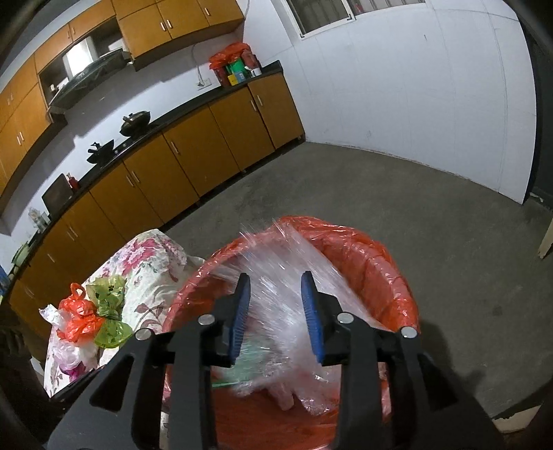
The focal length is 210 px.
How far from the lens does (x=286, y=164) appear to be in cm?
172.2

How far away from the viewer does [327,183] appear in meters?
1.284

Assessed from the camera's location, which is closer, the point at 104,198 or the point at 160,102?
the point at 104,198

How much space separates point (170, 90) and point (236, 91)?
2.492 feet

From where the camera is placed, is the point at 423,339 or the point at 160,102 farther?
the point at 160,102

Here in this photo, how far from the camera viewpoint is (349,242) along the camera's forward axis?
231 mm

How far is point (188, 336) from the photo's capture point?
6.5 cm

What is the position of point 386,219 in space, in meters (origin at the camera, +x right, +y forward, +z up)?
(0.501, 0.879, 0.024)

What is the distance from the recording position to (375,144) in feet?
4.351

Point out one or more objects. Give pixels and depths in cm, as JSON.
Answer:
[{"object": "orange bag", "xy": [373, 263], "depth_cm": 20.0}]

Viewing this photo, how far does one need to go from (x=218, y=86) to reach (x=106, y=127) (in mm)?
1218

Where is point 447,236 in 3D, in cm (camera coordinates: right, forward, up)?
(70.4, 66.5, -4.5)

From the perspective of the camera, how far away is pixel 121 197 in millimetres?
1316

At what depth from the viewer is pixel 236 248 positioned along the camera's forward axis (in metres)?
0.294

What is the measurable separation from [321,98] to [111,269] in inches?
66.94

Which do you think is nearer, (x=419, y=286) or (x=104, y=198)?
(x=419, y=286)

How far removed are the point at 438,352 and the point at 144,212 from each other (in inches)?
75.11

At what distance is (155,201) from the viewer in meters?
1.481
